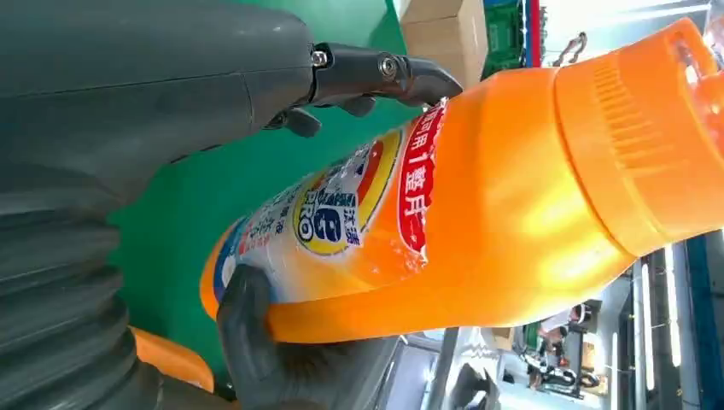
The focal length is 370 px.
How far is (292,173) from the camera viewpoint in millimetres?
468

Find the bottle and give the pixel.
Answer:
(479, 205)
